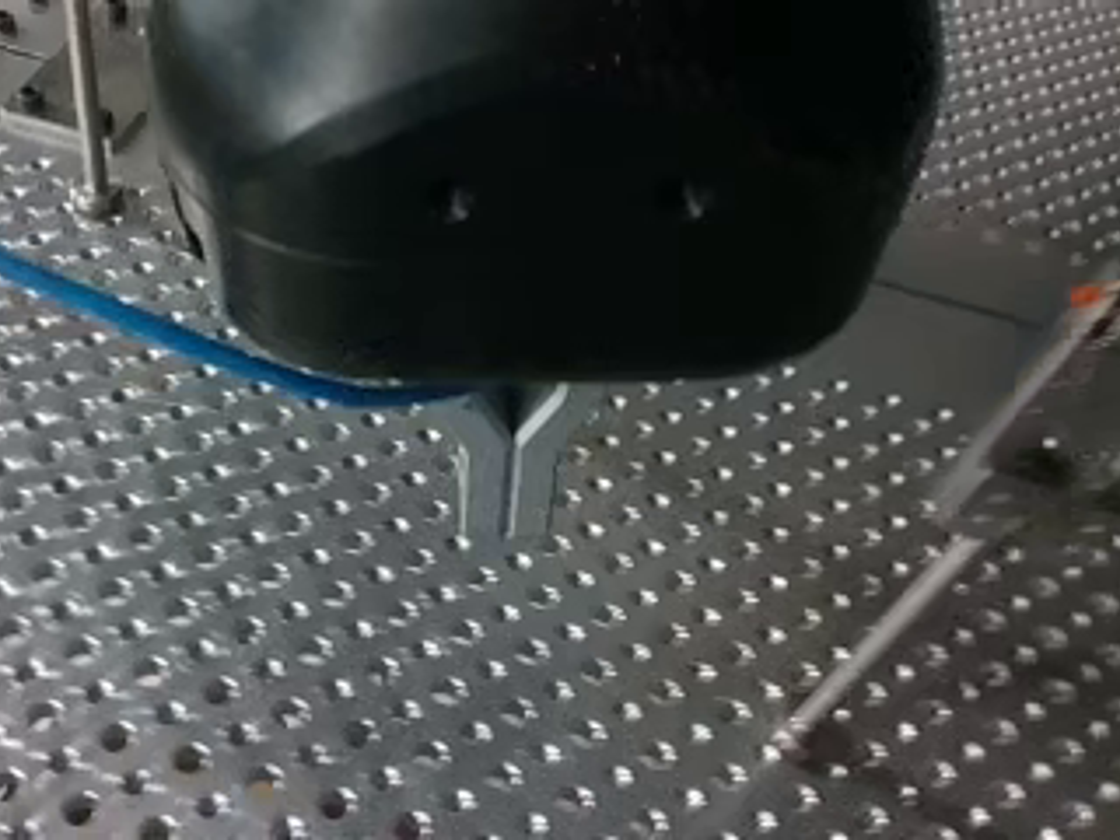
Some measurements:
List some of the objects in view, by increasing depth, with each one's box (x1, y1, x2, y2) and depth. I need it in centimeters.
black screw: [1008, 444, 1078, 490]; 21.0 cm
metal rod: [777, 536, 984, 749]; 24.2 cm
metal rod: [66, 0, 116, 217]; 40.4 cm

